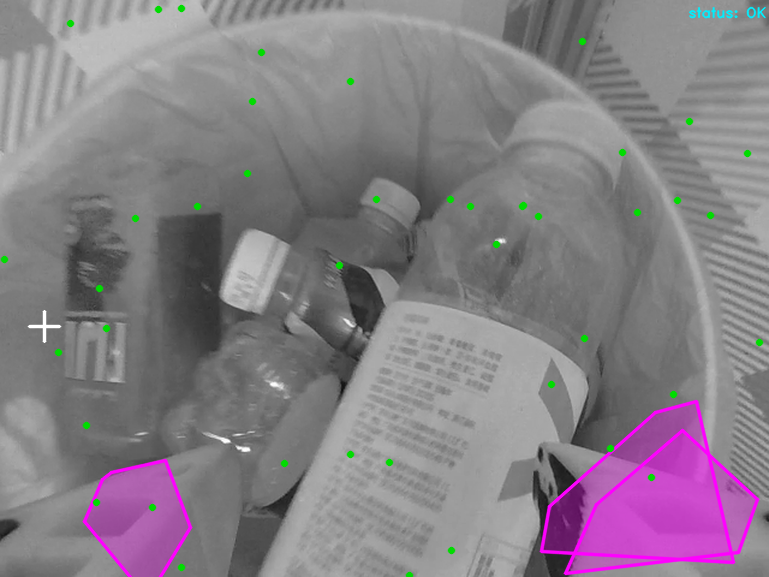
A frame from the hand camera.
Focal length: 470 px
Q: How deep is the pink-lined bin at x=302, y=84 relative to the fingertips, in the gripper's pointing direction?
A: 18.5 centimetres
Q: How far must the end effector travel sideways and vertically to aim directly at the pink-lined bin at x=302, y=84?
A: 4.0 centimetres left / 6.1 centimetres up
